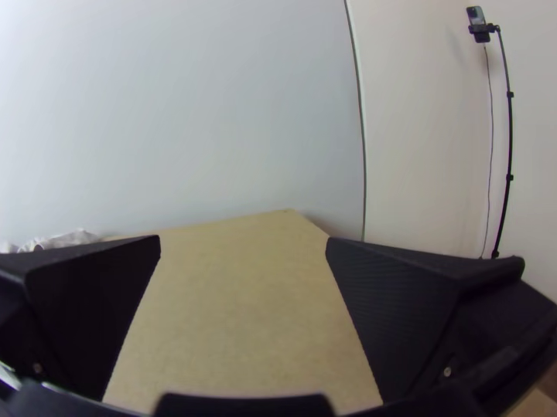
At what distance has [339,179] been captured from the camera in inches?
28.08

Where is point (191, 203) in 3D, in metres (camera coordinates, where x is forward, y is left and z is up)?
(0.576, 0.194, 0.009)

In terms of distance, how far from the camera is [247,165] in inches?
23.71

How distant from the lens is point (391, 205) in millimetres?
828

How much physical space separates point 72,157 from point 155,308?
0.407 metres

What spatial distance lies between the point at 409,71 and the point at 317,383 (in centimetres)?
87.5

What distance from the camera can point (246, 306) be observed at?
0.298 m

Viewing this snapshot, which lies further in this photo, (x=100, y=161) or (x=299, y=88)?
(x=299, y=88)

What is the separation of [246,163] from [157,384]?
0.497 meters

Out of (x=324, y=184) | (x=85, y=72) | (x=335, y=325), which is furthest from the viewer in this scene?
(x=324, y=184)

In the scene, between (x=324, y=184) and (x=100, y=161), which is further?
(x=324, y=184)

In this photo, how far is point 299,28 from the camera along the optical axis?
0.550 m

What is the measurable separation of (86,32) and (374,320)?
0.670 metres

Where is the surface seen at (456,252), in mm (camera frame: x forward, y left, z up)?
(1141, -928, -253)

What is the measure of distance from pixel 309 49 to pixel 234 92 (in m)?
0.228

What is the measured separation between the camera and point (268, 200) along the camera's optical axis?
0.646 metres

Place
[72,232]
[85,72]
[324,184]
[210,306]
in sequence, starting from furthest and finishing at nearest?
1. [324,184]
2. [72,232]
3. [85,72]
4. [210,306]

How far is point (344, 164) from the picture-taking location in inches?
27.83

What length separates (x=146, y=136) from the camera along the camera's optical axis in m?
0.498

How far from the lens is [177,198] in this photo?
22.09 inches

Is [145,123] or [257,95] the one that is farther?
[257,95]

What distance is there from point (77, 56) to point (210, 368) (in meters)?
0.623

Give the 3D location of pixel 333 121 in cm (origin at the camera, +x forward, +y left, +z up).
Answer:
(65.8, -14.6, 22.2)
